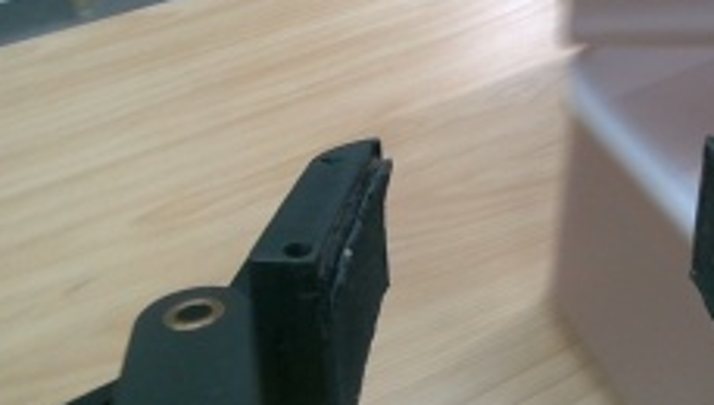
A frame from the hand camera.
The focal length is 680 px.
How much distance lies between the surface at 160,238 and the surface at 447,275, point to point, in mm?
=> Roughly 140 millimetres
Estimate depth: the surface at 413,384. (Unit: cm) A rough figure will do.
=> Roughly 28 centimetres
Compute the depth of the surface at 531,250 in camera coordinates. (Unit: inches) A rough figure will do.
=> Roughly 12 inches
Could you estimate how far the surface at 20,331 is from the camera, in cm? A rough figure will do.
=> Roughly 33 centimetres
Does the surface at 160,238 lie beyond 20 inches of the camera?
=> No
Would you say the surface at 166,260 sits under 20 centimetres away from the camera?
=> No
